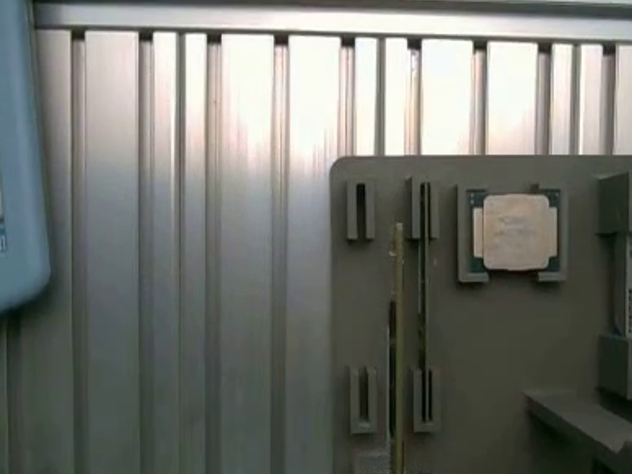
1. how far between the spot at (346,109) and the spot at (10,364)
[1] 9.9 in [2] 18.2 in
[1]
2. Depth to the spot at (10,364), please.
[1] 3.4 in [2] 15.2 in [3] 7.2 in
[2]
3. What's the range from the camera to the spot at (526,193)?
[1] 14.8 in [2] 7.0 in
[1]
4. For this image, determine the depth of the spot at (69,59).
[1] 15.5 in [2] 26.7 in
[1]
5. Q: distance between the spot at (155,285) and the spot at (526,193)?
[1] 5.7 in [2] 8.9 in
[2]
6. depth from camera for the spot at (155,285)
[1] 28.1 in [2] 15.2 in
[2]
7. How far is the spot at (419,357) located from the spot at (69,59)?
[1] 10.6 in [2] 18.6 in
[1]
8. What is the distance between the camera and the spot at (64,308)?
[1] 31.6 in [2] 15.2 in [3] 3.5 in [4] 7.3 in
[2]
